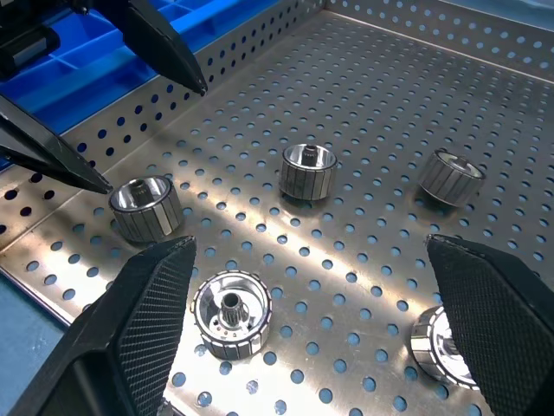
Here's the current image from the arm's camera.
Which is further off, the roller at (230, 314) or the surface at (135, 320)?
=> The roller at (230, 314).
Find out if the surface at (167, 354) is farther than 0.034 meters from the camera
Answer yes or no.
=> Yes.
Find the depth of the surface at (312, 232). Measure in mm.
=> 227 millimeters.
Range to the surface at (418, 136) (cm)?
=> 29.5 centimeters.
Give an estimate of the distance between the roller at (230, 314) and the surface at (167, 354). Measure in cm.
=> 8.3 centimeters.
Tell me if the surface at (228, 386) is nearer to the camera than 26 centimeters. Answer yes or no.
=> Yes.
